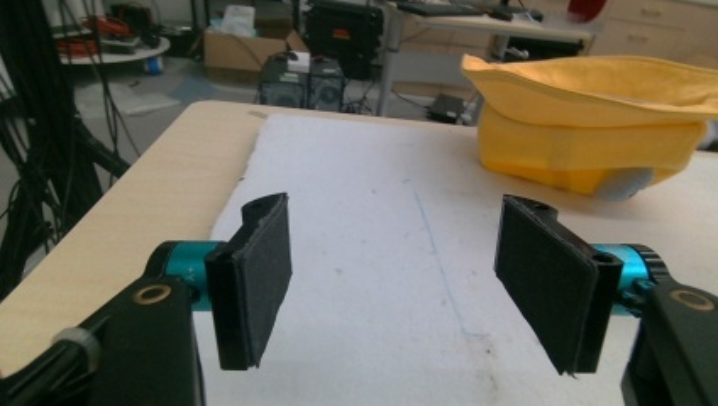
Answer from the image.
Operator: Range to the yellow hat at pixel x=593, y=109?
Robot: 0.228 metres
Operator: Could you estimate how far the spot at pixel x=73, y=75 is from the camera?
Robot: 2.112 metres
Operator: Camera distance of the spot at pixel x=590, y=195?
Robot: 0.318 metres
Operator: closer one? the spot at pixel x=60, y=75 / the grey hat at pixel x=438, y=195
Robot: This photo doesn't show any grey hat.
